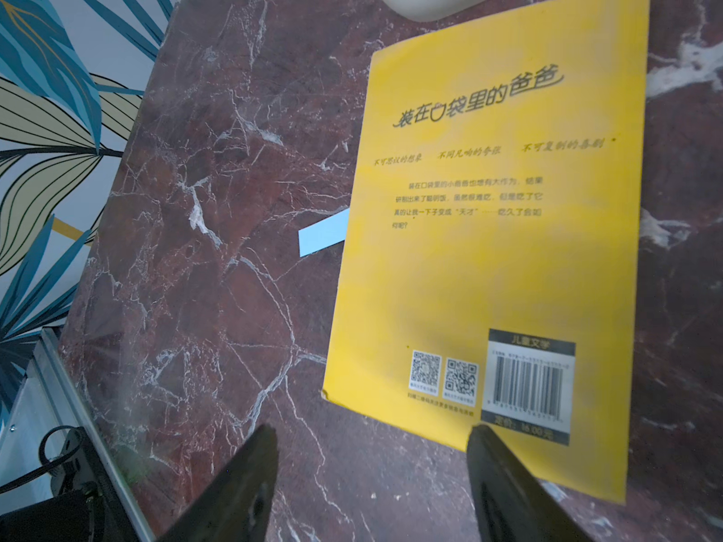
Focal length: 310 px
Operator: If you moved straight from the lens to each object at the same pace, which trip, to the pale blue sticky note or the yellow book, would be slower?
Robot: the pale blue sticky note
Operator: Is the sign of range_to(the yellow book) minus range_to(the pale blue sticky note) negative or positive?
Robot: negative
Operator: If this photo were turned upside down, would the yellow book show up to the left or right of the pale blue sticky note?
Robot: left
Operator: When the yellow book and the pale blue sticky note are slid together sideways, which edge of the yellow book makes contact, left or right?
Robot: left
